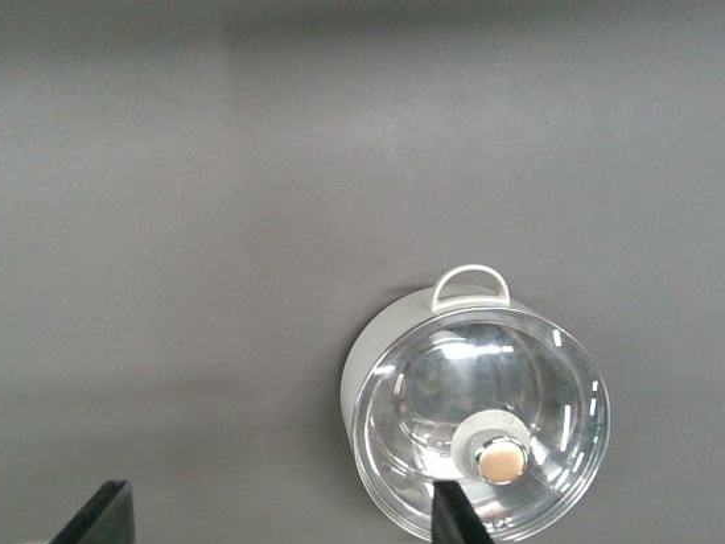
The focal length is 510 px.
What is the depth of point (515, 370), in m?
0.539
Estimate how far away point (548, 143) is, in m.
0.544
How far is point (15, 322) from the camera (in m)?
0.581
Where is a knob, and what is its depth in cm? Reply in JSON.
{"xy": [497, 458], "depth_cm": 41.9}
